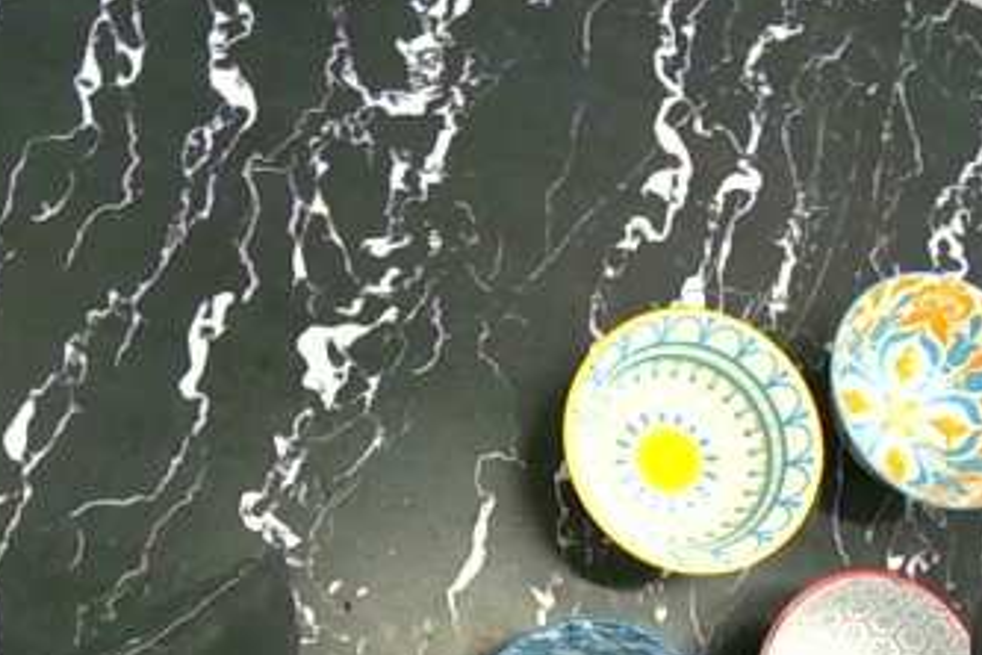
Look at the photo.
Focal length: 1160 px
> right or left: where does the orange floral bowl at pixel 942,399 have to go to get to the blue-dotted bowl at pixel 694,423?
left
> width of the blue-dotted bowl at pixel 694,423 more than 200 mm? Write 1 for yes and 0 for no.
0
